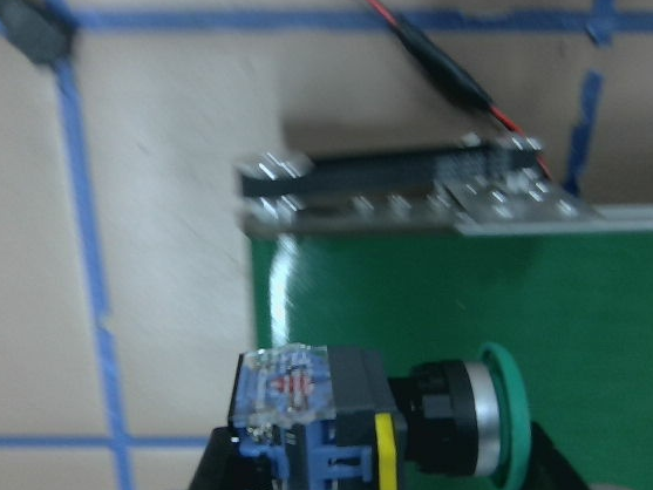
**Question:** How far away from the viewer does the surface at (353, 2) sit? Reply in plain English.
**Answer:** Its depth is about 238 millimetres.

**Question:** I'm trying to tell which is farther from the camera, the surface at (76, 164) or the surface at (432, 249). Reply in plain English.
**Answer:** It would be the surface at (76, 164).

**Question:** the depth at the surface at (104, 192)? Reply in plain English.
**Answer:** The surface at (104, 192) sits about 269 millimetres away.

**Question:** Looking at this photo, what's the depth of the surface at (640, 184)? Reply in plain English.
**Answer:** About 272 millimetres.

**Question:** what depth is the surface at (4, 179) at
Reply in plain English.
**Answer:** It's roughly 266 millimetres from the lens.

